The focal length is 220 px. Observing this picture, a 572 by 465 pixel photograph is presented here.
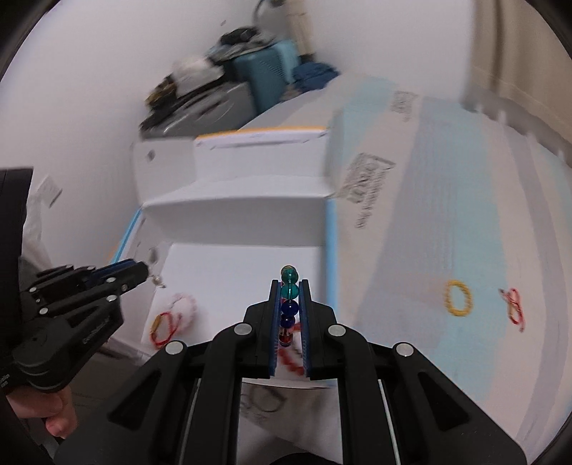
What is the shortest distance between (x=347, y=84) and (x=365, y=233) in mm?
846

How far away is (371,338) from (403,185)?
0.35 m

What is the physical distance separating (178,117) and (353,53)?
2.946ft

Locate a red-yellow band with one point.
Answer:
[163, 327]

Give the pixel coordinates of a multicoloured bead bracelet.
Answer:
(289, 286)

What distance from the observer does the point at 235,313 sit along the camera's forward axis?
321 mm

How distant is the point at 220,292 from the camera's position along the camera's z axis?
0.35m

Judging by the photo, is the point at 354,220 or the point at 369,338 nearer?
the point at 369,338

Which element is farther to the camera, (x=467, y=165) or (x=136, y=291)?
(x=467, y=165)

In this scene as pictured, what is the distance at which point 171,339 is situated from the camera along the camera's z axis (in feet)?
0.98

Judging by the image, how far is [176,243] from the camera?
41.6 cm

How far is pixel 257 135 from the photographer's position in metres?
0.47

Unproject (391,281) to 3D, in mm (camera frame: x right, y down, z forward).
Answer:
(158, 75, 322)

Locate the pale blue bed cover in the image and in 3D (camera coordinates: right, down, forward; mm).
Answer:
(447, 233), at (307, -2, 362)

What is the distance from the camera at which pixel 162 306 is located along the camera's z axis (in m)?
0.34

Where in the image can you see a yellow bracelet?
(457, 298)

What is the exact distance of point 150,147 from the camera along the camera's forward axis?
34.1 centimetres

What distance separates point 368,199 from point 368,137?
0.926 feet

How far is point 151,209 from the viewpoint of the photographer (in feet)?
1.10

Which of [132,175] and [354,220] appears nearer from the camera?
[354,220]

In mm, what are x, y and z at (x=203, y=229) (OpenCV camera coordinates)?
(-161, -8, 372)

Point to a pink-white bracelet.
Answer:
(184, 304)
